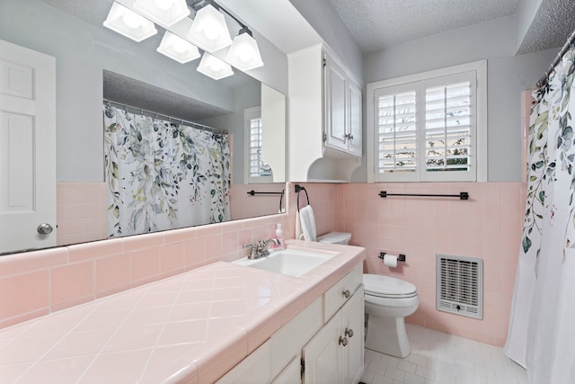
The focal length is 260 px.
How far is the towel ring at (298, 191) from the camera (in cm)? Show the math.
Opposite edges: (295, 184), (298, 211)
Physical size ≈ 20.2 cm
Size in pixels = sqrt((298 - 295)^2 + (211 - 184)^2) = 27 px
Distance = focal length * physical size / size in pixels = 260 * 20.2 / 27 = 194.5 cm
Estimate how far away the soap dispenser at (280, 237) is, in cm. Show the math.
Opposite edges: (279, 222), (280, 249)
Physical size ≈ 15.9 cm
Size in pixels = sqrt((280 - 279)^2 + (249 - 222)^2) = 27 px
Distance = focal length * physical size / size in pixels = 260 * 15.9 / 27 = 153.1 cm
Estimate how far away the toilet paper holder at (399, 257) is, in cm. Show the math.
Opposite edges: (378, 255), (405, 258)
Physical size ≈ 24.5 cm
Size in pixels = sqrt((405 - 378)^2 + (258 - 255)^2) = 27 px
Distance = focal length * physical size / size in pixels = 260 * 24.5 / 27 = 235.9 cm
